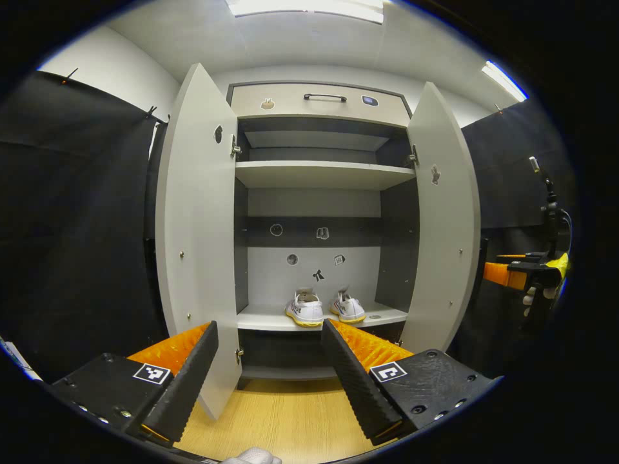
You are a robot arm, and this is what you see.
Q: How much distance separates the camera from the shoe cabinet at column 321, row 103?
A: ~441 millimeters.
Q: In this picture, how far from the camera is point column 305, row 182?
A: ~604 millimeters.
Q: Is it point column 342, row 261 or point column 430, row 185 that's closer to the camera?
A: Point column 430, row 185.
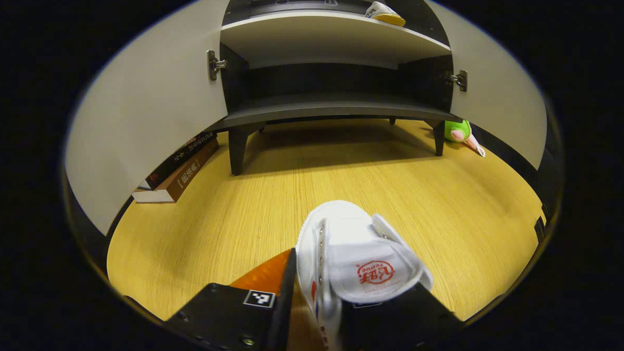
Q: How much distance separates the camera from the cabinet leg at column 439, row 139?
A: ~292 millimeters.
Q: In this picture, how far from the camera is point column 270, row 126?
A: ~541 millimeters.
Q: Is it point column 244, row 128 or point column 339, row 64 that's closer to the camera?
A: Point column 244, row 128.
